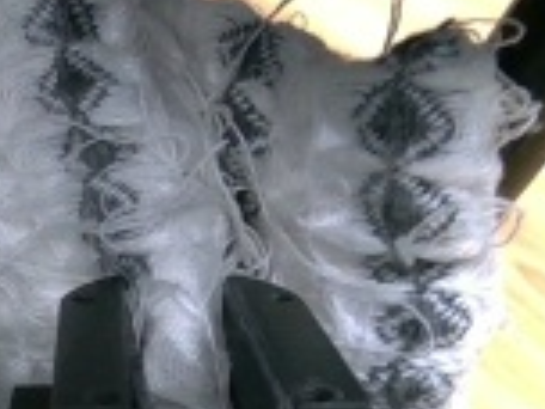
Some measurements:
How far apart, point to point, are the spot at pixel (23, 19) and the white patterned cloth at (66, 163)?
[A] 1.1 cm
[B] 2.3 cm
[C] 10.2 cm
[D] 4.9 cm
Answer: [B] 2.3 cm
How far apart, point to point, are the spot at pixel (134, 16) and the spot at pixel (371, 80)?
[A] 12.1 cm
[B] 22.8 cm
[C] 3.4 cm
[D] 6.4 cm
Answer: [C] 3.4 cm
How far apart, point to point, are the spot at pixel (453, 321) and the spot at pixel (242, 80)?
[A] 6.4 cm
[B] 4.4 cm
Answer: [B] 4.4 cm
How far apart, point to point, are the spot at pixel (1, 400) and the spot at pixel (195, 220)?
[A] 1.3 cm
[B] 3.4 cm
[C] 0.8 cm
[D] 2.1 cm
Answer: [B] 3.4 cm
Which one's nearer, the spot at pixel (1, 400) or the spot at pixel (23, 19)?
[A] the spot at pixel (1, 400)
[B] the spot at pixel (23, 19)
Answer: [A] the spot at pixel (1, 400)
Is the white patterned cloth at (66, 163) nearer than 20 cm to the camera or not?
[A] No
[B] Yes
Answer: [B] Yes
